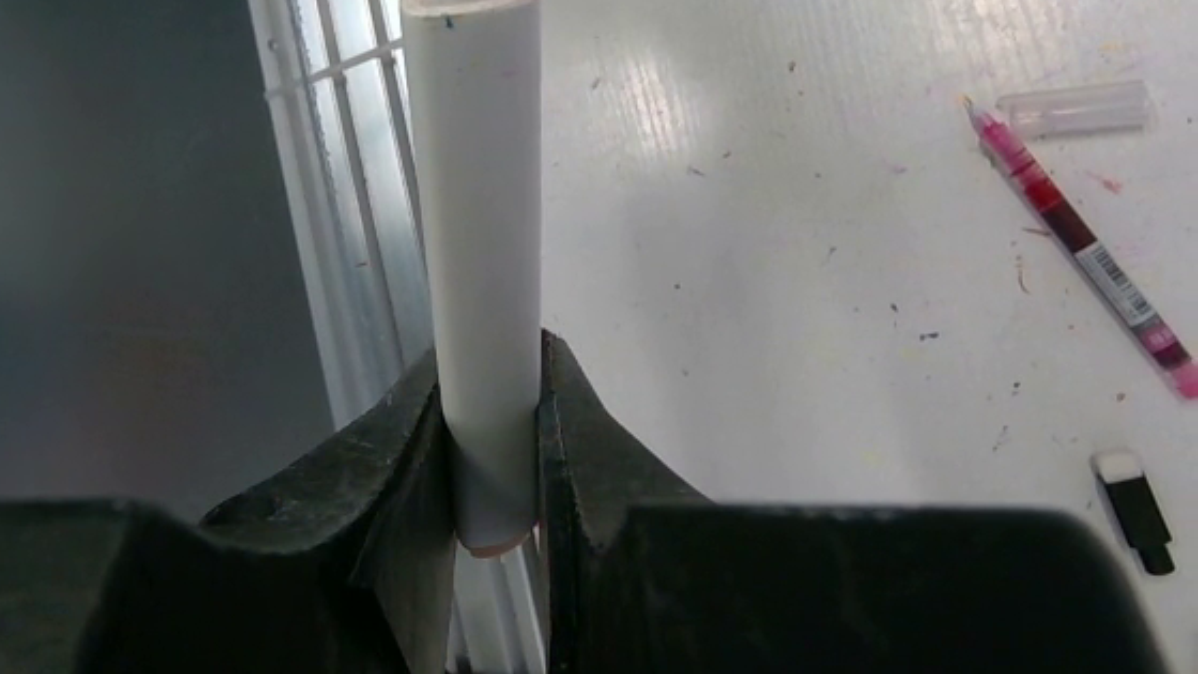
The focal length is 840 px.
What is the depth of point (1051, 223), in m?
0.291
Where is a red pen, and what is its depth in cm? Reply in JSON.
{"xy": [1081, 255], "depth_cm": 28.6}
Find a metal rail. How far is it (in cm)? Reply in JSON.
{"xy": [289, 63], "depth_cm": 42.9}
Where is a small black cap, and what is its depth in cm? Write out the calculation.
Position in the image: (1134, 508)
Edge pixels: (1110, 453), (1165, 573)
Apparent size = √((1165 - 1110)² + (573 - 453)²) = 132 px
Physical size ≈ 4.2 cm
Depth = focal length · physical size / apparent size = 840 · 4.2 / 132 = 26.7 cm
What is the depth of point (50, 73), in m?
0.505
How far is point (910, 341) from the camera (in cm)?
31.6
